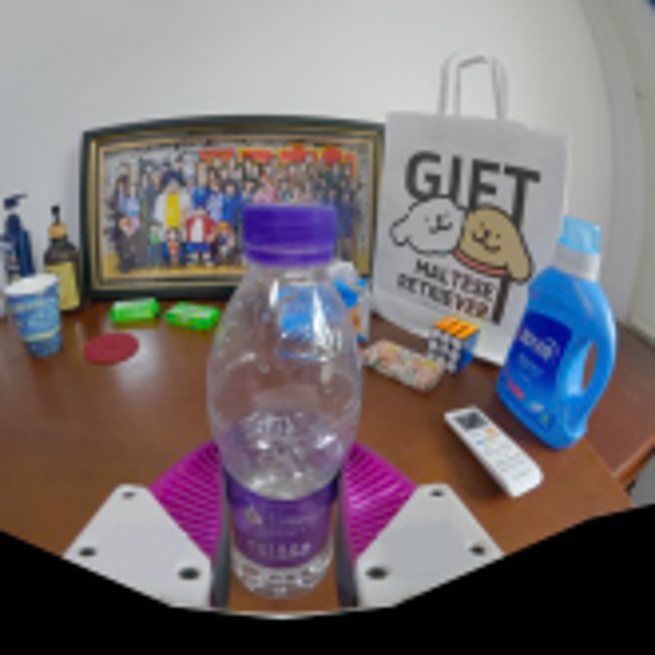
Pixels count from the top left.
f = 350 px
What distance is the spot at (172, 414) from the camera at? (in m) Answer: 0.338 meters
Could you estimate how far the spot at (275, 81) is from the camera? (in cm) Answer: 56.4 centimeters
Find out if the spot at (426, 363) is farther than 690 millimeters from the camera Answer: no
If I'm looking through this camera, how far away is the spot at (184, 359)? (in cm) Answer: 43.9 centimeters
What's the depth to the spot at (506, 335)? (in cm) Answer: 44.3 centimeters
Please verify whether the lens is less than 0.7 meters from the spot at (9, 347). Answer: yes
